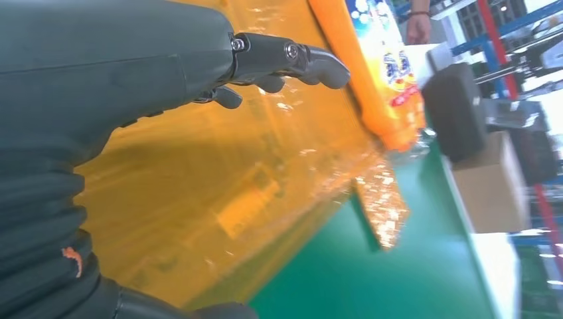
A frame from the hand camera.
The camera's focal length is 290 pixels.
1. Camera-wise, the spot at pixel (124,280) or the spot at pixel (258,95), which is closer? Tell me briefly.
The spot at pixel (124,280) is closer.
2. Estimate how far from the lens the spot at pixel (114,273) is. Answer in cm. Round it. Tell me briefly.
The camera is 17cm from the spot at pixel (114,273).
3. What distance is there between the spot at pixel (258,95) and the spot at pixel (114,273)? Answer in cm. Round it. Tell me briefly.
About 21cm, straight-line.
